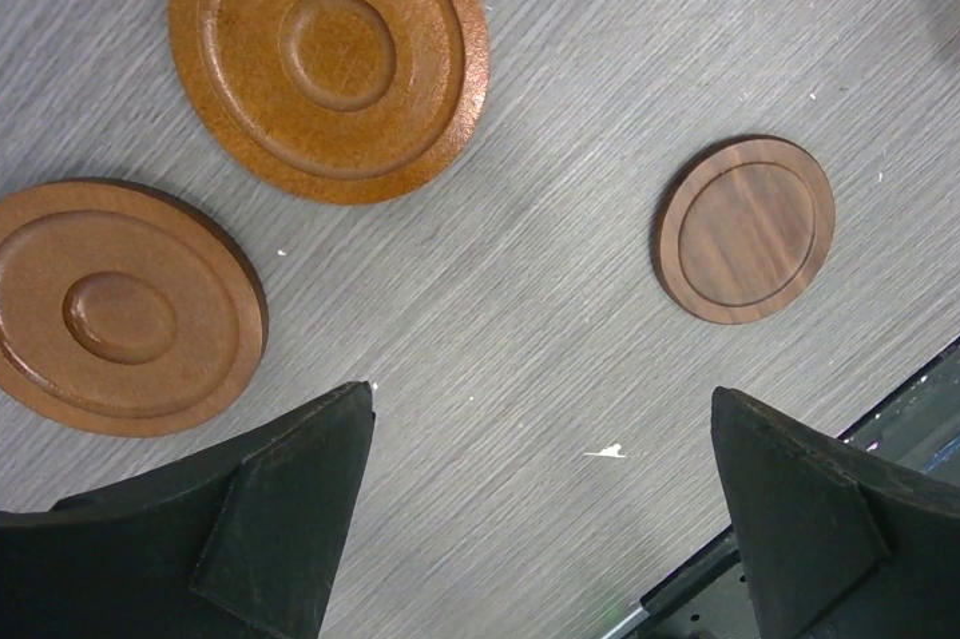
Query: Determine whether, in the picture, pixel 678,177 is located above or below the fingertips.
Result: Pixel 678,177 appears above the fingertips in the picture.
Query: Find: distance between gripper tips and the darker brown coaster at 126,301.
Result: Looks like 18.9 cm.
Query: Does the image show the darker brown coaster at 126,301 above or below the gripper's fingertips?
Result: The darker brown coaster at 126,301 appears above the gripper's fingertips in the image.
